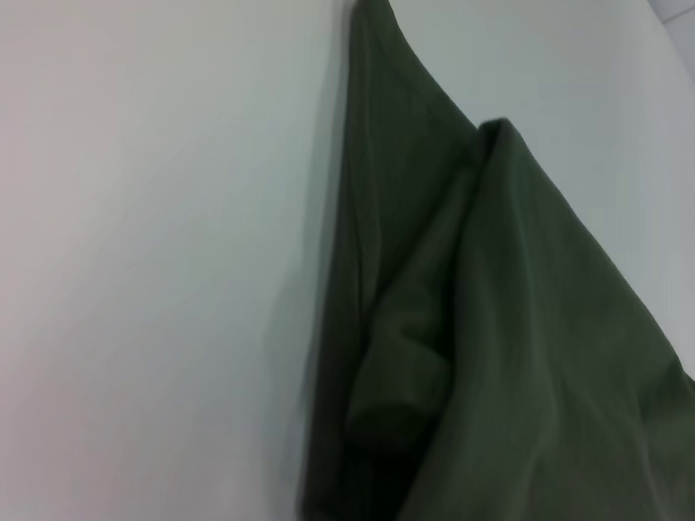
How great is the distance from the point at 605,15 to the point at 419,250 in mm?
534

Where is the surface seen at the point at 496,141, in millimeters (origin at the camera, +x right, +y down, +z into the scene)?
(67, -53, 310)

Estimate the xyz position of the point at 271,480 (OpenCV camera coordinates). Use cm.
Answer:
(-2.0, 5.8, 18.0)

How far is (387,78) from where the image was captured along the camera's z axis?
0.29 metres

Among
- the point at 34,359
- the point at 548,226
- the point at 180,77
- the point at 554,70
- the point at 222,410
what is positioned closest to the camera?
the point at 34,359

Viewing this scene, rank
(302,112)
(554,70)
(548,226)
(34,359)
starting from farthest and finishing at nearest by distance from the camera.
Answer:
(554,70) → (548,226) → (302,112) → (34,359)

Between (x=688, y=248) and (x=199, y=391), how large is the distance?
0.60m

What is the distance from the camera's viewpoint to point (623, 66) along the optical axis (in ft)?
2.20

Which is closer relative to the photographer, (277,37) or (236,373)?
(236,373)

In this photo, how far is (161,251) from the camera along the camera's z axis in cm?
17.6

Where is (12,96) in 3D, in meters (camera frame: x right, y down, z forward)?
(-0.076, -0.037, 0.157)

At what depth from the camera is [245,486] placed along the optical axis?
0.17 metres

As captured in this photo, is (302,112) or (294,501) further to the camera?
(302,112)

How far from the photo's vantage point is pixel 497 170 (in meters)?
0.29

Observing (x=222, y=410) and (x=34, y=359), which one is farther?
(x=222, y=410)

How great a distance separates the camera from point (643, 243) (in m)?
0.54

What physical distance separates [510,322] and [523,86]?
9.54 inches

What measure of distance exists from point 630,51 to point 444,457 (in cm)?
64.8

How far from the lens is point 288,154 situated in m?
0.23

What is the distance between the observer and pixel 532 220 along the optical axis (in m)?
0.31

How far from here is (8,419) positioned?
13.4 centimetres

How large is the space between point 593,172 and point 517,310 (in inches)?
11.34

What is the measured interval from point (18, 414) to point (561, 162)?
0.38 m
